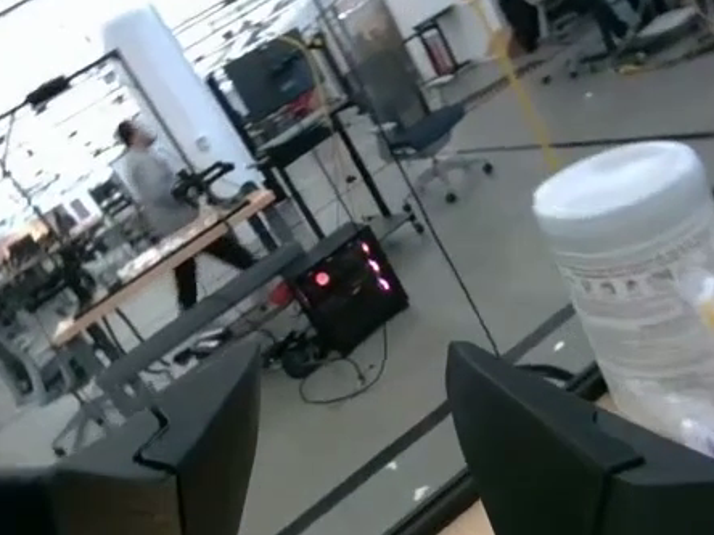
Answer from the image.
Which of the spot at pixel (412, 399) and the spot at pixel (436, 270) is at the front, depth-wise? the spot at pixel (412, 399)
Which of the spot at pixel (512, 315) and the spot at pixel (451, 153) is at the front, depth-wise? the spot at pixel (512, 315)
Which of the spot at pixel (412, 318) and the spot at pixel (560, 261) is at the front, depth-wise? the spot at pixel (560, 261)
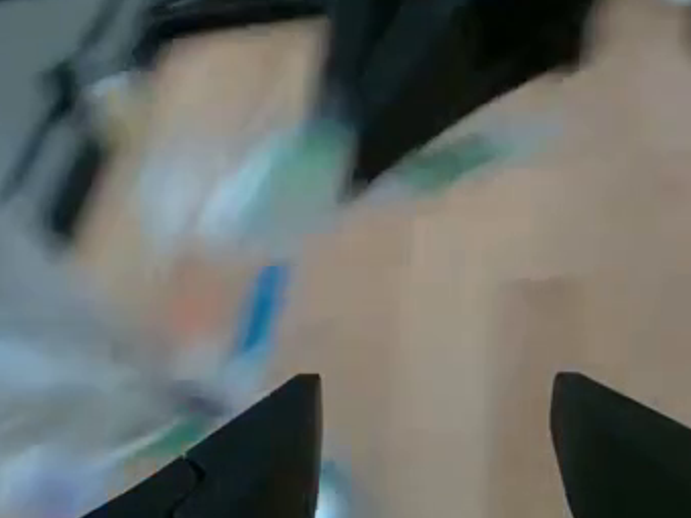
Which of the spot at pixel (488, 281) and the spot at pixel (190, 110) is at the front, depth-wise? the spot at pixel (488, 281)
Which of the spot at pixel (377, 362) and the spot at pixel (309, 63) is at the front, depth-wise? the spot at pixel (377, 362)
